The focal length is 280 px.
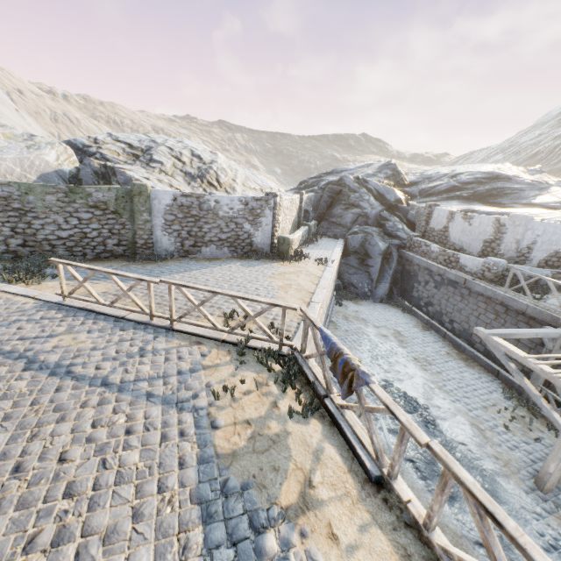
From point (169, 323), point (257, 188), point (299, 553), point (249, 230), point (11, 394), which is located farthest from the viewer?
point (257, 188)

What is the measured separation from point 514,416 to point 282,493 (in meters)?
10.1

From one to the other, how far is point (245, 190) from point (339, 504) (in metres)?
21.0

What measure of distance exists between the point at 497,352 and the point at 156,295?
35.2 ft

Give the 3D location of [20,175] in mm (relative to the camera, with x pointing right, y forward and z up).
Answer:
(-11444, 12352, 4613)

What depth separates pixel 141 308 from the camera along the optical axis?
7.30m

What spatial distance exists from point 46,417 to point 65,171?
45.8ft

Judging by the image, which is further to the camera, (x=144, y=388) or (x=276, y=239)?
(x=276, y=239)

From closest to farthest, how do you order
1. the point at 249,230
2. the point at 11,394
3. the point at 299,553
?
1. the point at 299,553
2. the point at 11,394
3. the point at 249,230

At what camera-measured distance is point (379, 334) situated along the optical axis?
1457 cm

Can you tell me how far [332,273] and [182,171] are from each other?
13.1 metres

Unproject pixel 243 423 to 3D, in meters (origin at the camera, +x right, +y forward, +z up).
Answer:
(-0.60, 4.55, -2.33)

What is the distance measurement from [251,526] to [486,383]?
39.5 ft

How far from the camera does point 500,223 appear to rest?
13.6 metres

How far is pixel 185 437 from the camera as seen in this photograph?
13.9ft

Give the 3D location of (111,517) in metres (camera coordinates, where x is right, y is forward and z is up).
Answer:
(-1.92, 3.19, -2.69)

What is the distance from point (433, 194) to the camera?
26.2m

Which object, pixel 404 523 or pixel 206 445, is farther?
pixel 206 445

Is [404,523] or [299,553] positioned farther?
[404,523]

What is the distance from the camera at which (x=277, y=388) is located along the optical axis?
17.7 ft

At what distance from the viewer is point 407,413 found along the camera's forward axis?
951cm

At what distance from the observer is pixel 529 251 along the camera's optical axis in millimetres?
13125

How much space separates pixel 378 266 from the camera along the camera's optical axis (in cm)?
1886
